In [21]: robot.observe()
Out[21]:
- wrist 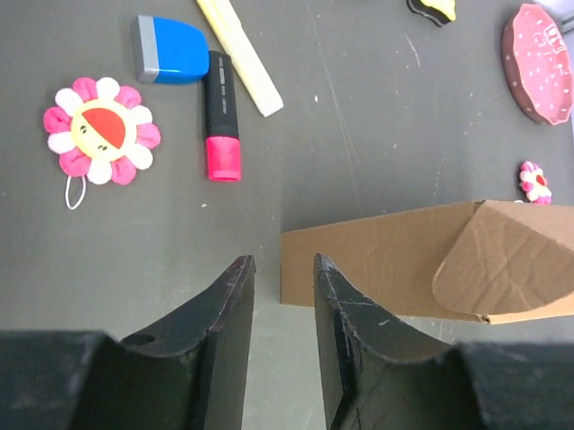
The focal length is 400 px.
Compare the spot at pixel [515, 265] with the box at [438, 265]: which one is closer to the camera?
Comparing the spot at pixel [515, 265] and the box at [438, 265], the smaller distance from the camera belongs to the spot at pixel [515, 265].
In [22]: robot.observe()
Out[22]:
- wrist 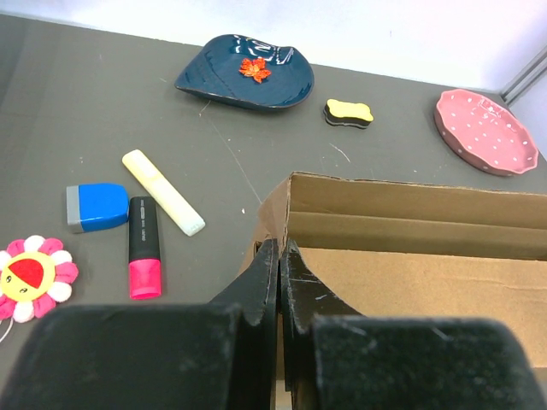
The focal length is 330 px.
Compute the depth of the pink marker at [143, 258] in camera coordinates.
The depth at the pink marker at [143, 258] is 304mm.
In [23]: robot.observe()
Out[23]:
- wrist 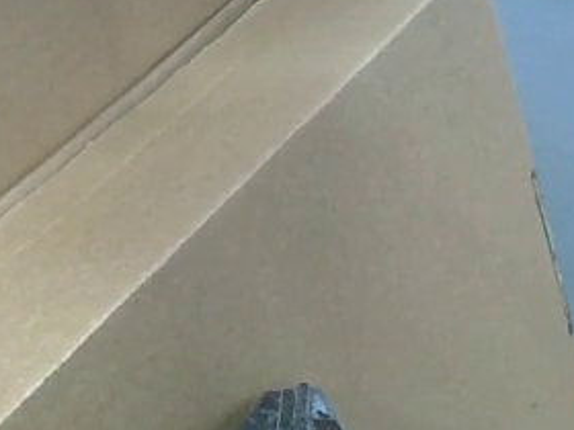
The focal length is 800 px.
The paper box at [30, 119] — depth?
The depth at the paper box at [30, 119] is 166mm.
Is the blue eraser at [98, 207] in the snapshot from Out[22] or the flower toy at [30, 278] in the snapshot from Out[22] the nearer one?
Measured from the camera, the closer of the blue eraser at [98, 207] in the snapshot from Out[22] and the flower toy at [30, 278] in the snapshot from Out[22] is the flower toy.
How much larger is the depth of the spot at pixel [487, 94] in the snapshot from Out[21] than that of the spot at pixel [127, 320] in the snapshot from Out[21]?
From the camera, the spot at pixel [487, 94] in the snapshot from Out[21] is more distant than the spot at pixel [127, 320] in the snapshot from Out[21] by 297mm.
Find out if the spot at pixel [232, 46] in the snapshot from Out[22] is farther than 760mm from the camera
No.
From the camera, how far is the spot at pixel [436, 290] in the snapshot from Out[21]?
The image puts the spot at pixel [436, 290] in the snapshot from Out[21] at a depth of 205mm.
